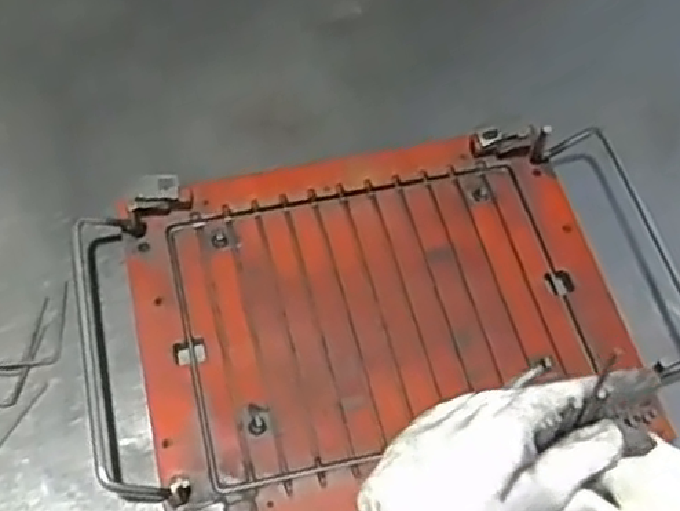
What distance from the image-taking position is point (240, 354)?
54.8 centimetres

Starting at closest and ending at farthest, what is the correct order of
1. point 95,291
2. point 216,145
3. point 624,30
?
point 95,291
point 216,145
point 624,30

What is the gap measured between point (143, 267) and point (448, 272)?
0.652 feet

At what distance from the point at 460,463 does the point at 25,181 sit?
1.305 feet

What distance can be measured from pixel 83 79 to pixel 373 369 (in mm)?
326

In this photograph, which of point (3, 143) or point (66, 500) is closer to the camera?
point (66, 500)

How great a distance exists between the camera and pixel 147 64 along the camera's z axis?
674 millimetres

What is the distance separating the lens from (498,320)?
570mm

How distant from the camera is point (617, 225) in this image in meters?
0.626

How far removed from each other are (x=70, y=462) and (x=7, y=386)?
6.3cm

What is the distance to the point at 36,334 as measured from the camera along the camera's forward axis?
55.6cm

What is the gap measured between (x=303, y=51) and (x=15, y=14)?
0.235m

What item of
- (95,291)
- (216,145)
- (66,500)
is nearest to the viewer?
(66,500)

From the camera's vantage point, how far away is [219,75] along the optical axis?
0.668 metres

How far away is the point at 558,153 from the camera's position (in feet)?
2.084

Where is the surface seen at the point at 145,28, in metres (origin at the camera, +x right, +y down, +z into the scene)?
(-0.154, -0.179, 0.692)

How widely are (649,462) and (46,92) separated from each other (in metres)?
0.496

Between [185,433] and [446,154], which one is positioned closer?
[185,433]

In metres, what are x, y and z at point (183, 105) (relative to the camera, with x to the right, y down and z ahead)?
(-0.115, -0.110, 0.647)

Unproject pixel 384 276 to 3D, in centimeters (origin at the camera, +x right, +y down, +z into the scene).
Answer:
(2.9, 1.3, 58.0)

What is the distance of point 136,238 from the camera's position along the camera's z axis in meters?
0.582

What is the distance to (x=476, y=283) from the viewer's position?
0.581 meters
